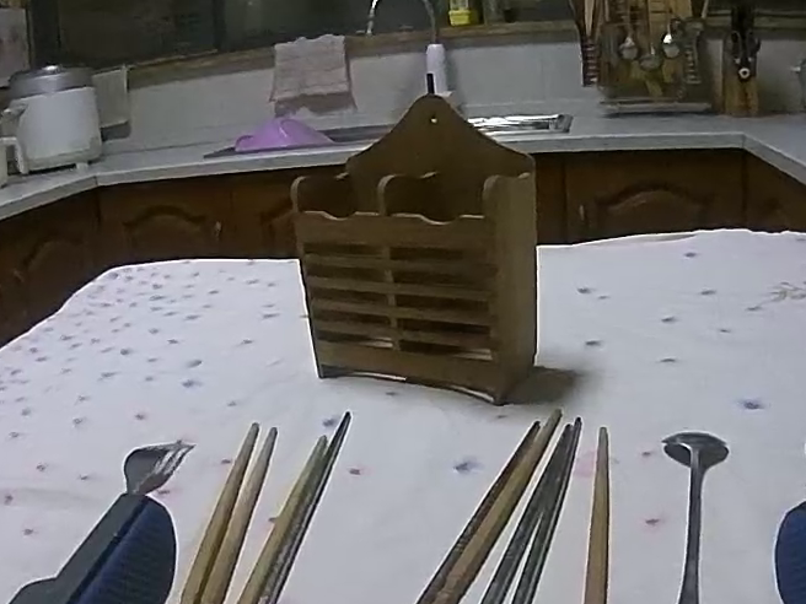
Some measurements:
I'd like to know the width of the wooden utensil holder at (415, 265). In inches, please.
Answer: Roughly 6.3 in
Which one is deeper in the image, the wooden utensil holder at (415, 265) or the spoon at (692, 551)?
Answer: The wooden utensil holder
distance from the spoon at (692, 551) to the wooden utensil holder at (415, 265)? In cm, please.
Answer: Roughly 24.2 cm
